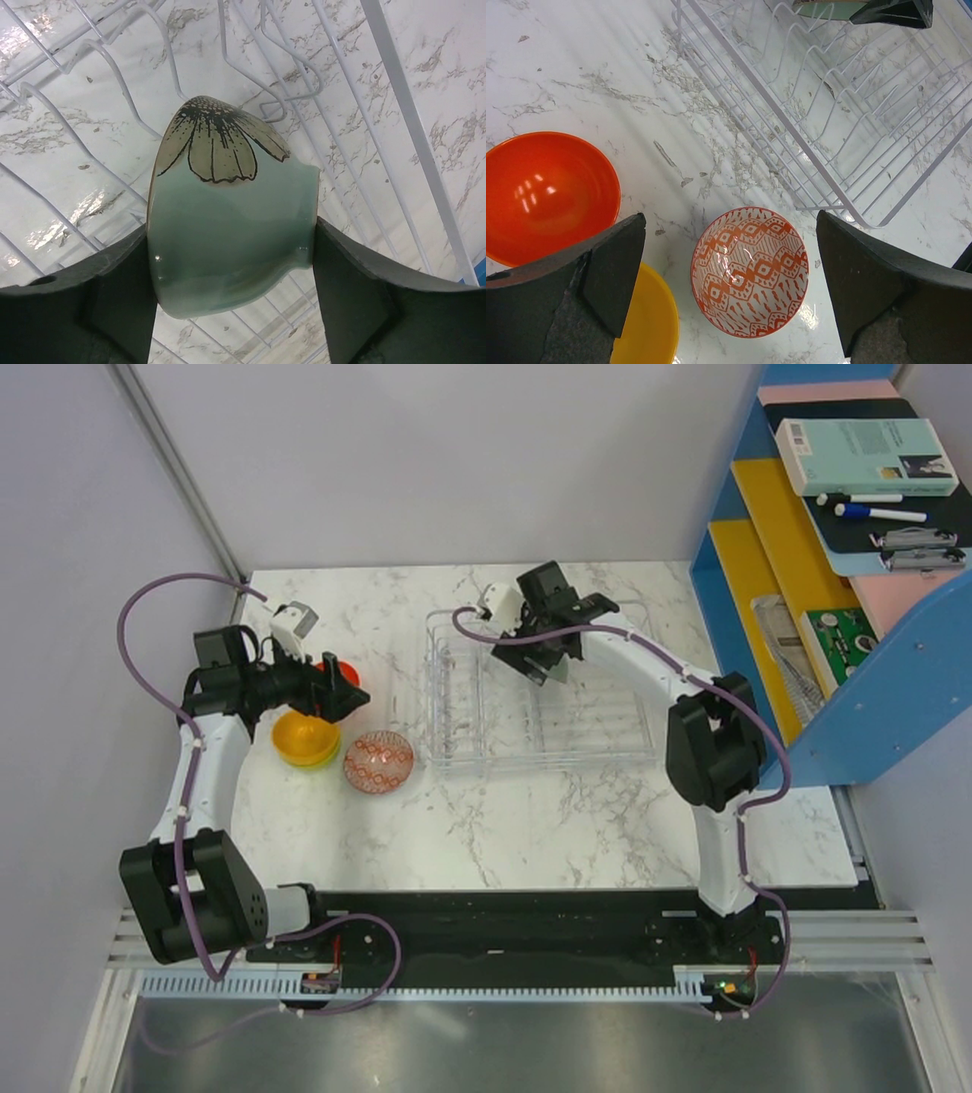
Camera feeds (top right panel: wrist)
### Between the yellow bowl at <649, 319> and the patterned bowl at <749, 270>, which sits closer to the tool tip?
The yellow bowl.

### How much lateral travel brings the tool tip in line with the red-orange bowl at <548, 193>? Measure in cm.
Left by 16.5 cm.

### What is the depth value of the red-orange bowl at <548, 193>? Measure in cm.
Approx. 26.6 cm.

